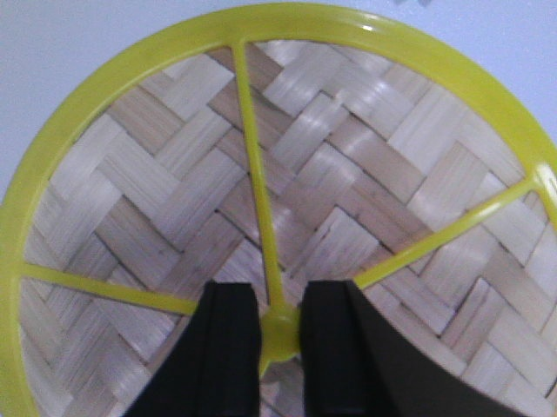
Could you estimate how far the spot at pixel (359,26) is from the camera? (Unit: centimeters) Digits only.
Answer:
17.3
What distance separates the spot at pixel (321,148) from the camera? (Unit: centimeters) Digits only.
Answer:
16.3
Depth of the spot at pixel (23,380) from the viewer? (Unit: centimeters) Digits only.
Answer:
15.1
